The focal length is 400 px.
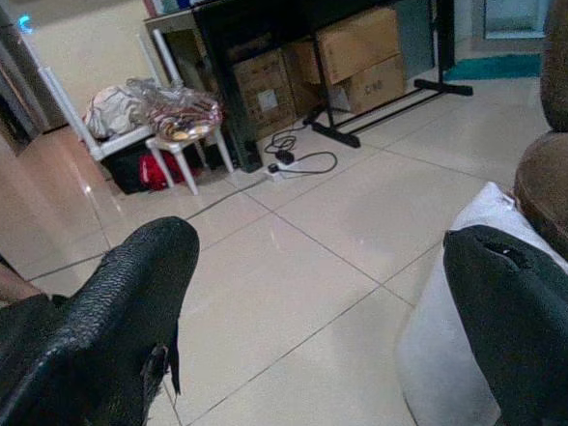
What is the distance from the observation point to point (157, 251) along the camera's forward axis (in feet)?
0.247

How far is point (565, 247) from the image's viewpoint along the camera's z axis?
0.511m

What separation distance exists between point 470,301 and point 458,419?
0.633 meters

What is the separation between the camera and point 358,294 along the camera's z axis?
39.46 inches

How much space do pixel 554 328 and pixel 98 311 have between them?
74mm

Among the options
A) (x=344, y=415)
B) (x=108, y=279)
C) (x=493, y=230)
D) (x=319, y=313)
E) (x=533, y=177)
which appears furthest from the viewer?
(x=319, y=313)

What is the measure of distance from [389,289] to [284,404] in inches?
14.80

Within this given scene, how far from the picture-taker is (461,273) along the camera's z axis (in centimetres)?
8.9

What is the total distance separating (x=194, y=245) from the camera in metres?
0.100

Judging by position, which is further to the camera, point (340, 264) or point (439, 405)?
point (340, 264)

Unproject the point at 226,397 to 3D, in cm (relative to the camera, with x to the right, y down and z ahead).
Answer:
(-12.6, 40.8, 87.0)

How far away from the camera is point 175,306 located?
0.274 ft

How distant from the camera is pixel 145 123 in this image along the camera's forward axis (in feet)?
5.518

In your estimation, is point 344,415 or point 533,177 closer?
point 533,177

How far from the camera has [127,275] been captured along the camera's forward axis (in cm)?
6.8

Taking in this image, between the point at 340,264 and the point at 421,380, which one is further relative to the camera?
the point at 340,264

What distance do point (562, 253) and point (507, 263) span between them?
1.817 feet

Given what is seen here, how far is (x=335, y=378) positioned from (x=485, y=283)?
0.829m

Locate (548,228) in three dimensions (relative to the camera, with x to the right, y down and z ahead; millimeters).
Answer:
(374, 22, 546)

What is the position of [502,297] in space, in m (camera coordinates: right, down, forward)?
(0.043, 0.016, 0.075)

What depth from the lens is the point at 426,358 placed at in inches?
25.19

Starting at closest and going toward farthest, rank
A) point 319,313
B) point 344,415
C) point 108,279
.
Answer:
point 108,279 → point 344,415 → point 319,313

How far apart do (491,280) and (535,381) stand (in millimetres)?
19
